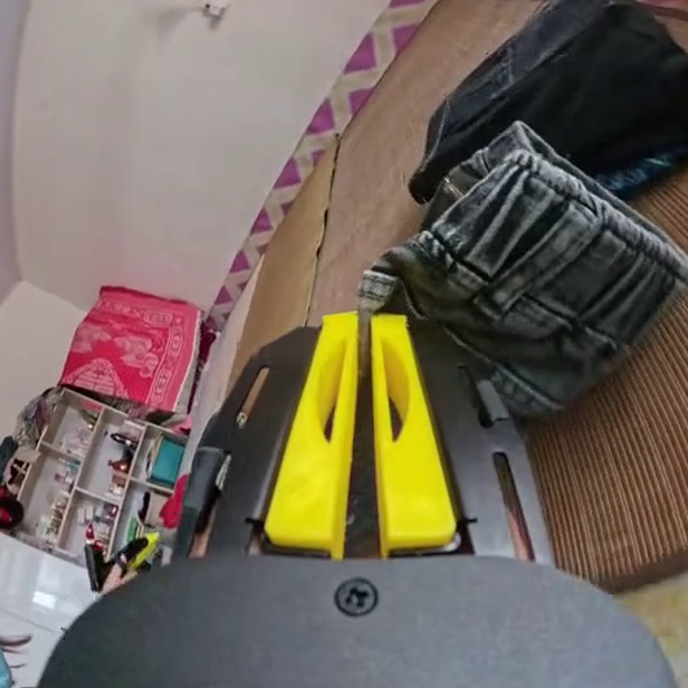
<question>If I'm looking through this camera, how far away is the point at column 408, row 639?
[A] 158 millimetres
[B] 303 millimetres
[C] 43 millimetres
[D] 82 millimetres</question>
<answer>[C] 43 millimetres</answer>
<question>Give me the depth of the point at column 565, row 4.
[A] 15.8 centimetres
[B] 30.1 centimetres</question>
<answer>[B] 30.1 centimetres</answer>
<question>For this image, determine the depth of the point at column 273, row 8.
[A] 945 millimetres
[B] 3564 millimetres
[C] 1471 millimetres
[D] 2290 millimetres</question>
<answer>[C] 1471 millimetres</answer>
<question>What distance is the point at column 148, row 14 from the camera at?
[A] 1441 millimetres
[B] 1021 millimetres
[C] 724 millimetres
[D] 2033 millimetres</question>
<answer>[A] 1441 millimetres</answer>
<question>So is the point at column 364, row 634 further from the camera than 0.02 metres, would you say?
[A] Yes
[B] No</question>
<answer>[A] Yes</answer>
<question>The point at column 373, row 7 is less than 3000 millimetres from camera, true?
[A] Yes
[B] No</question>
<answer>[A] Yes</answer>
